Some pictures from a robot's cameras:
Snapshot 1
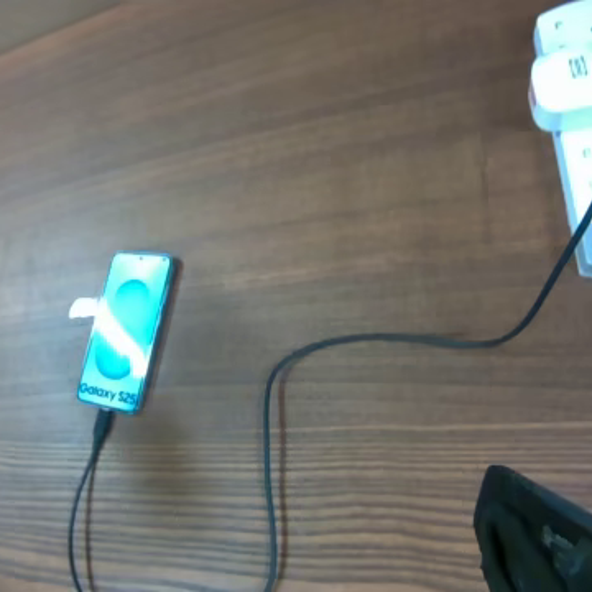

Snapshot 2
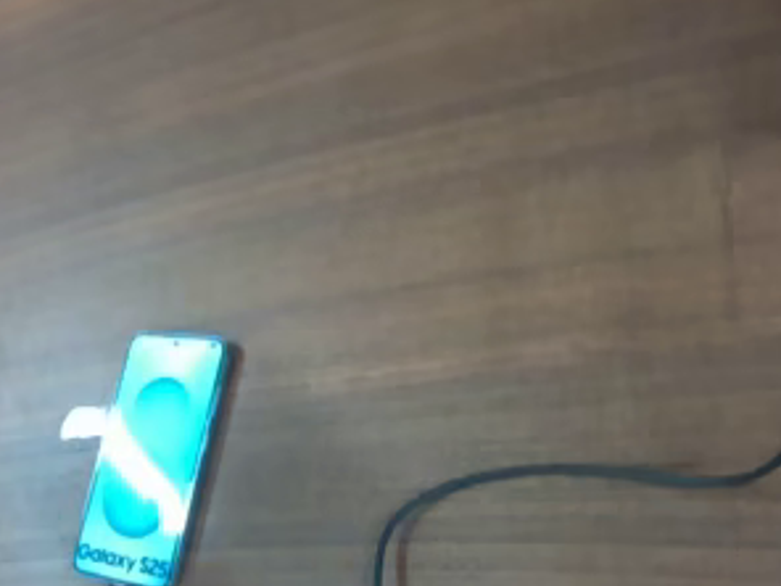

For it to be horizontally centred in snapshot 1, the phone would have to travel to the right.
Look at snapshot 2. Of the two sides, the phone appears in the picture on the left.
